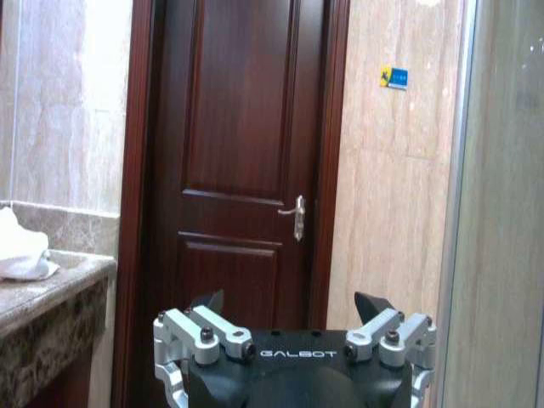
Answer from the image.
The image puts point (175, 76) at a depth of one thousand one hundred six millimetres.
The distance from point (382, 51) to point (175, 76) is eight hundred thirty-seven millimetres.
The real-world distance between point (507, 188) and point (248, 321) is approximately one thousand thirty-four millimetres.
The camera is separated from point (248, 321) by one thousand one hundred fifty-nine millimetres.
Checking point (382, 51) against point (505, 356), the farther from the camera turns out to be point (382, 51).
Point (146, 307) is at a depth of one thousand ninety-five millimetres.
